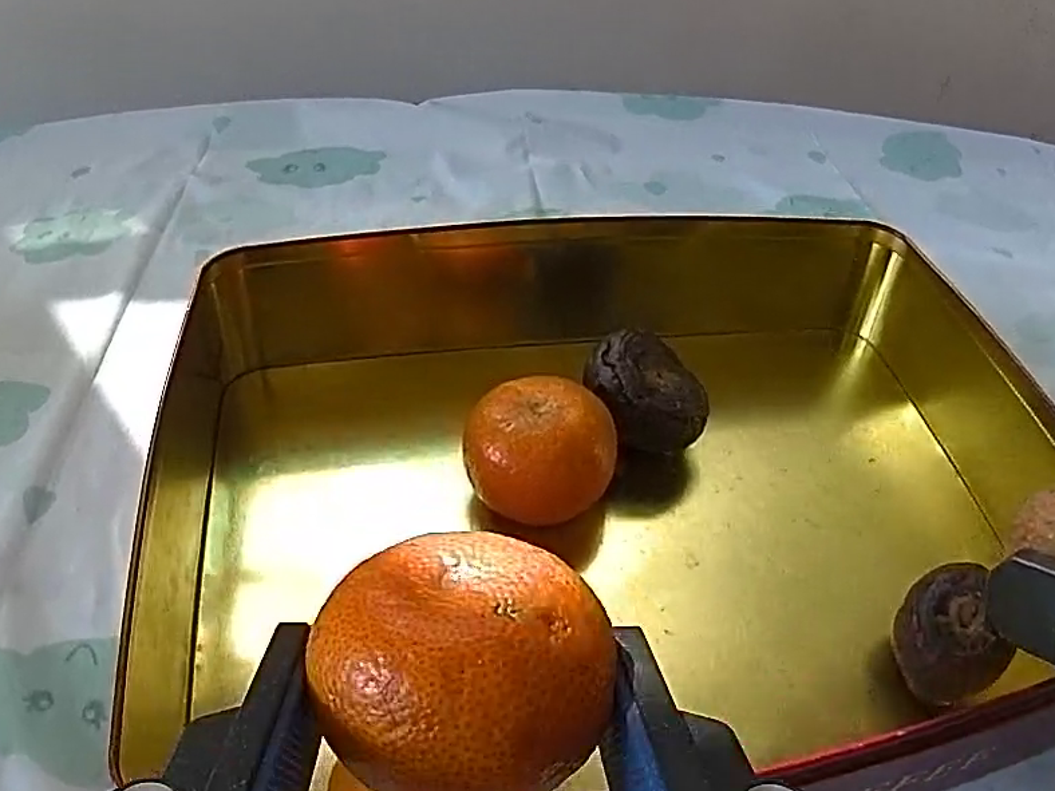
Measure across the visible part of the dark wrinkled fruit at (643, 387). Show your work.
Actual size ≈ 3.9 cm
Endpoints: (609, 336), (684, 448)
Size in pixels = √((684 − 609)² + (448 − 336)²) = 135 px
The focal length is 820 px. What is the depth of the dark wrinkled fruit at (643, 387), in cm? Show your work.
Distance from the camera = focal length × actual size ÷ size in pixels = 820 × 3.9 ÷ 135 = 23.7 cm
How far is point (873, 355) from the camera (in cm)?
27.9
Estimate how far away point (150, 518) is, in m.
0.169
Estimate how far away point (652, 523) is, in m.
0.227
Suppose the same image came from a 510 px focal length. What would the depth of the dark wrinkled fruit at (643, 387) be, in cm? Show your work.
Distance from the camera = focal length × actual size ÷ size in pixels = 510 × 3.9 ÷ 135 = 14.7 cm
